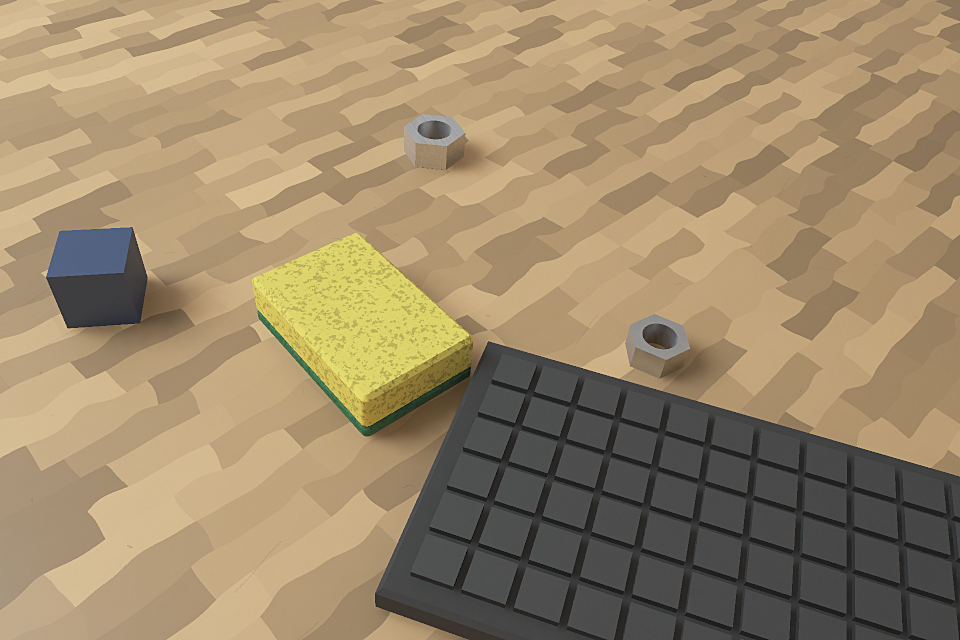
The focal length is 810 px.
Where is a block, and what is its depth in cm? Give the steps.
Location: (98, 277)
Edges: (47, 280), (146, 273)
Size in pixels = √((146 − 47)² + (280 − 273)²) = 99 px
Actual size ≈ 4.5 cm
Distance = focal length × actual size ÷ size in pixels = 810 × 4.5 ÷ 99 = 36.8 cm
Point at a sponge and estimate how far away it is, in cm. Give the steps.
Location: (363, 331)
Edges: (308, 374), (412, 282)
Size in pixels = √((412 − 308)² + (374 − 282)²) = 139 px
Actual size ≈ 6.3 cm
Distance = focal length × actual size ÷ size in pixels = 810 × 6.3 ÷ 139 = 36.7 cm
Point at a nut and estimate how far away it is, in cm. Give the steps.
Location: (661, 337)
Edges: (628, 335), (686, 358)
Size in pixels = √((686 − 628)² + (358 − 335)²) = 62 px
Actual size ≈ 2.8 cm
Distance = focal length × actual size ÷ size in pixels = 810 × 2.8 ÷ 62 = 36.6 cm
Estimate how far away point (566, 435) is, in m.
0.334
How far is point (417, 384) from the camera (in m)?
0.344
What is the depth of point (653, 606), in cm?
28.4
